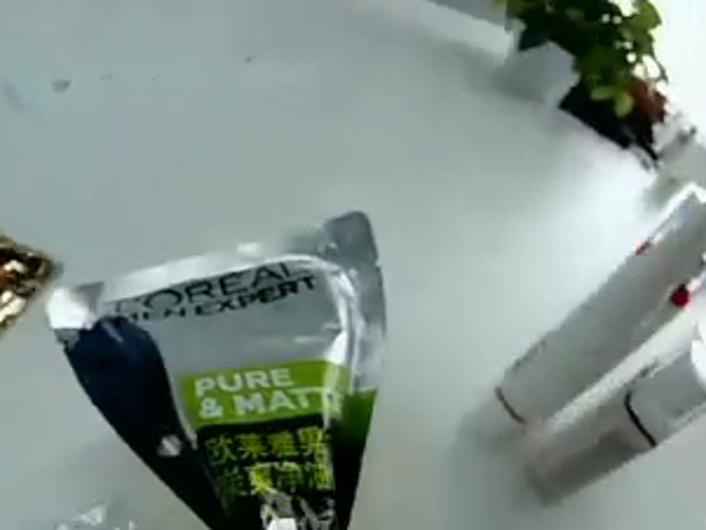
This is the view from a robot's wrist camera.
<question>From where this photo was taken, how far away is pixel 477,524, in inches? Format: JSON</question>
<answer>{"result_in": 8.6}</answer>
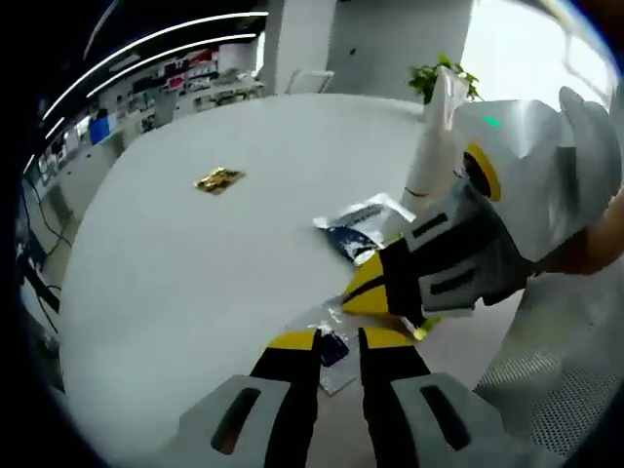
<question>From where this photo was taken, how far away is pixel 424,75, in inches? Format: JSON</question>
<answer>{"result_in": 26.0}</answer>
